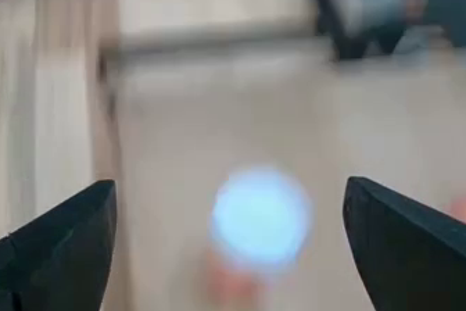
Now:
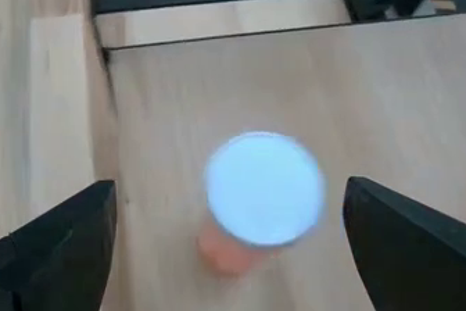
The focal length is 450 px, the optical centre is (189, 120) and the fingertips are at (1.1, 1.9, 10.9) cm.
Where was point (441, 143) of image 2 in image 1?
[408, 175]
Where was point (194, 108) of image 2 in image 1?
[190, 150]
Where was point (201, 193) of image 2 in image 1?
[200, 229]
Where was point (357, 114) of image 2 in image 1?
[335, 152]
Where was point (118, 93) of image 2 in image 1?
[122, 137]
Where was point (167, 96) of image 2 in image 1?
[165, 138]
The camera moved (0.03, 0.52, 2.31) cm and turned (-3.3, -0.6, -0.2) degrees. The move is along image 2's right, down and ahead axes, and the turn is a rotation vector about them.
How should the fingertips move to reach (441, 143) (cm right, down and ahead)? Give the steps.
Same point in image 1: (408, 175)
Lens distortion: small
Corrected for the turn = (408, 175) rotated by (3.3, 0.6, 0.2) degrees = (413, 150)
Shift in x = 413 - 441 = -28 px
Pixels from centre = 413 - 189 = 224 px
Depth = (focal length · move right - pixels from centre · move ahead) / shift = (450 · 0.03 - 224 · 2.31) / (-28) = (13.5 - 517.44) / (-28) = -503.94 / (-28) = 18.0 cm
Right of the camera = (x - centre x) · depth / focal length = (441 - 189) · 18.0 / 450 = 10.1 cm
Down from the camera = (y - centre y) · depth / focal length = (143 - 120) · 18.0 / 450 = 0.9 cm
From the fingertips = (right, down, depth) - fingertips = (10.1, 0.9, 18.0) - (1.1, 1.9, 10.9) = (9.0, -1.0, 7.1) cm
Between the fingers? no
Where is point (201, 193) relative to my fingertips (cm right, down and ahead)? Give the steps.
Same point in image 1: (200, 229)
Lens distortion: small
Corrected for the turn = (200, 229) rotated by (3.3, 0.6, 0.2) degrees = (204, 202)
Shift in y = 202 - 193 = 9 px, too small to triangulate
Depth ≈ 15.9 cm
Right of the camera = (x - centre x) · depth / focal length = (201 - 189) · 15.9 / 450 = 0.4 cm
Down from the camera = (y - centre y) · depth / focal length = (193 - 120) · 15.9 / 450 = 2.6 cm
From the fingertips = (right, down, depth) - fingertips = (0.4, 2.6, 15.9) - (1.1, 1.9, 10.9) = (-0.7, 0.7, 5.0) cm
Between the fingers? no
